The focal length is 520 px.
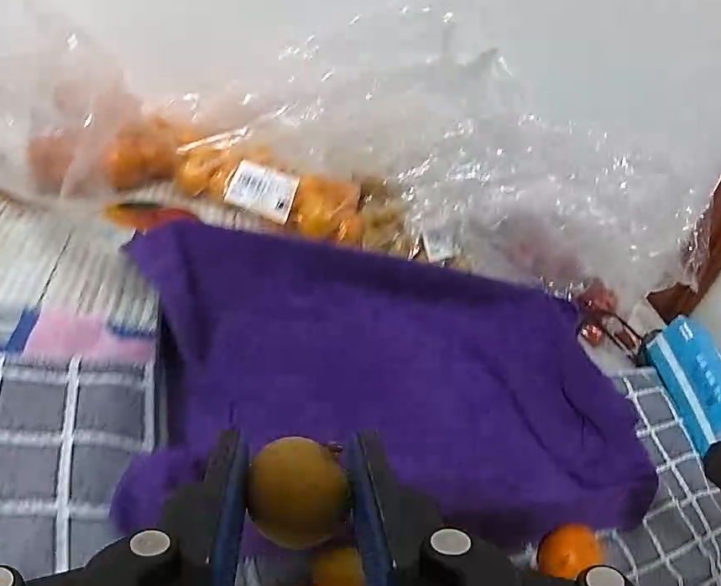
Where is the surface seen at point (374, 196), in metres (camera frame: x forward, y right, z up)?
(0.458, 0.014, 0.086)

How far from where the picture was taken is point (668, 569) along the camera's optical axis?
28.6 cm

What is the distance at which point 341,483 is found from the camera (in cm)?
10.6

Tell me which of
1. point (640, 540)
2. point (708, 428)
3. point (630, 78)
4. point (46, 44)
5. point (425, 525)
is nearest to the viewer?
point (425, 525)

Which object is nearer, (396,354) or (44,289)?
(44,289)

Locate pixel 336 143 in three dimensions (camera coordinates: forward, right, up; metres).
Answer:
(0.426, -0.018, 0.127)

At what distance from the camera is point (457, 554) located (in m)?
0.073

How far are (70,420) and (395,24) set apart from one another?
1.152 feet

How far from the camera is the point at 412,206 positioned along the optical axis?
17.28 inches

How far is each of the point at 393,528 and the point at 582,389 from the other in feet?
1.127

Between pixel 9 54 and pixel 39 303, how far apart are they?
0.504 feet

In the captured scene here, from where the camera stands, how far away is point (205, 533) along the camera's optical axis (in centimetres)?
7.6

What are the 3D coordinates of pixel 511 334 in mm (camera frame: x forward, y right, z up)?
(422, 128, -34)

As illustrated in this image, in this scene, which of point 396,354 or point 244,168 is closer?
point 396,354

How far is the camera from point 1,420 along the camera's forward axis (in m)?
0.198

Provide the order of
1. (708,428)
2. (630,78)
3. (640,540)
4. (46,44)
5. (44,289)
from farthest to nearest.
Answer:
(630,78)
(708,428)
(640,540)
(44,289)
(46,44)

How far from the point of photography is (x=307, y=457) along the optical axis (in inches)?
4.20

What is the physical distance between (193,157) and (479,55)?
11.66 inches

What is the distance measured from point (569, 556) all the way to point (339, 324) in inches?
8.32

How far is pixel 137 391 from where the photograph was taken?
24.6cm

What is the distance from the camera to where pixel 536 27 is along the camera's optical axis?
460 millimetres

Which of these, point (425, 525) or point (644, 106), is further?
point (644, 106)

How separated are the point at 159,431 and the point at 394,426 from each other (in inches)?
5.36
